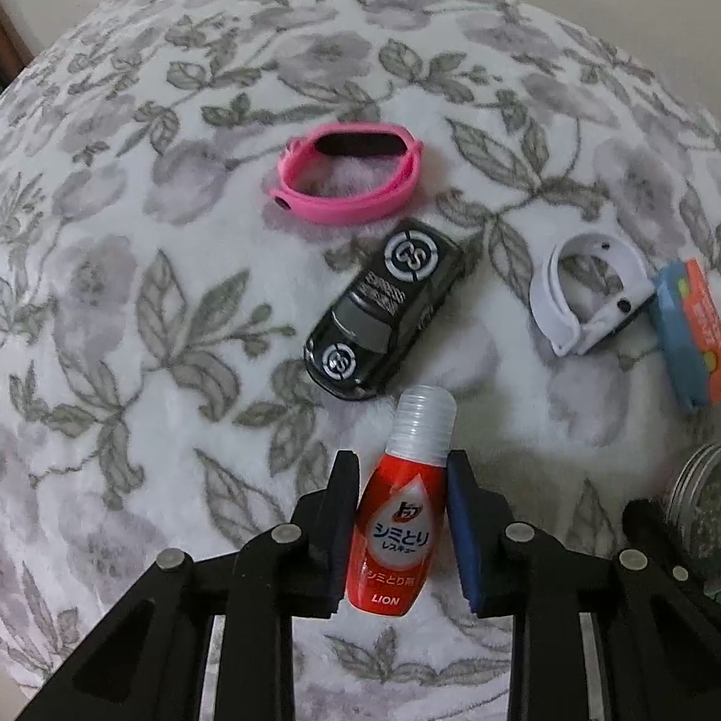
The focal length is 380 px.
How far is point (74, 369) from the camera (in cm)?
13.5
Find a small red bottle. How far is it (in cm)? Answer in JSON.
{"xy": [399, 525], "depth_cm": 10.5}
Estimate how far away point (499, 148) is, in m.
0.169
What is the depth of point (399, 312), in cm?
12.3
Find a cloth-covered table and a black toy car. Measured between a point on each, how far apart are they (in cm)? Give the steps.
Cloth-covered table: pixel (107, 285), depth ≈ 14.3 cm
Black toy car: pixel (383, 320), depth ≈ 12.3 cm
Difference in the image plane ≈ 13.8 cm
Depth difference = 14.3 - 12.3 = 2.0 cm
Straight-line distance = √(difference in the image plane² + depth difference²) = √(13.8² + 2.0²) = 13.9 cm
